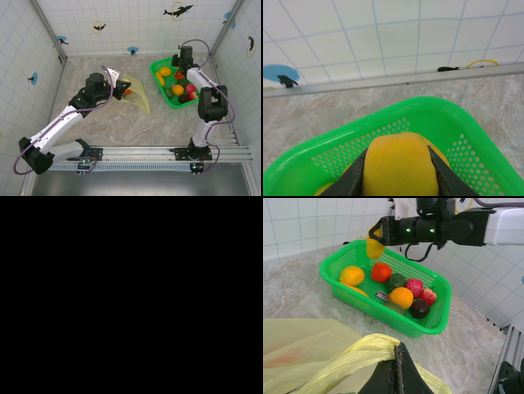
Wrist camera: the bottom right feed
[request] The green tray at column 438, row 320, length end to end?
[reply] 37.8 centimeters
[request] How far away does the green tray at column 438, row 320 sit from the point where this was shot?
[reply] 43.7 centimeters
